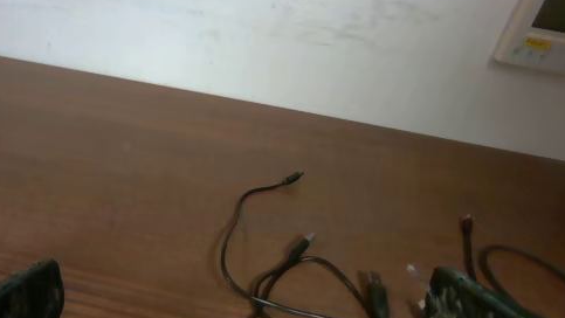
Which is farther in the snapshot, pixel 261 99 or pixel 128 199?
pixel 261 99

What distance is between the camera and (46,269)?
0.084m

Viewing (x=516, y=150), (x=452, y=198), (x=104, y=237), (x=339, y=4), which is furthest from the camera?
(x=516, y=150)

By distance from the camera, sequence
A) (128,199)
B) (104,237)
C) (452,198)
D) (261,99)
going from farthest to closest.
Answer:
(261,99), (452,198), (128,199), (104,237)

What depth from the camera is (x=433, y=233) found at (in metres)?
0.424

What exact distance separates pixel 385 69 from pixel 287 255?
37.4 centimetres

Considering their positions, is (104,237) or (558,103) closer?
(104,237)

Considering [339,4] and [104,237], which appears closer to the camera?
[104,237]

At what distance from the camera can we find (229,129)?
526 mm

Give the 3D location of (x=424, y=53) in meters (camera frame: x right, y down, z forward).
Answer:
(0.212, -0.161, 0.587)

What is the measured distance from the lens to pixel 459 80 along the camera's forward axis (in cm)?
60.9

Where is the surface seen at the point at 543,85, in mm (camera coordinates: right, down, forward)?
(399, -113, 613)

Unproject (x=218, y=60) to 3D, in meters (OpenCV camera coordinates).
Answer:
(-0.103, -0.157, 0.589)

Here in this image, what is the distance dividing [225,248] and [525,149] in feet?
1.884

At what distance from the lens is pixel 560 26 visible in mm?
558

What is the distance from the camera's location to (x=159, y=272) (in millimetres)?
298

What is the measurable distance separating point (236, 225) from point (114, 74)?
385mm

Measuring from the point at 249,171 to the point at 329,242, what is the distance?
12.9cm

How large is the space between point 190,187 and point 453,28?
1.462 ft

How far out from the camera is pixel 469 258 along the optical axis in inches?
15.79

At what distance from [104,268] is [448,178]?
0.446 m

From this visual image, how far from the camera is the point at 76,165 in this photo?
38.7cm

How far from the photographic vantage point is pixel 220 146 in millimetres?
480
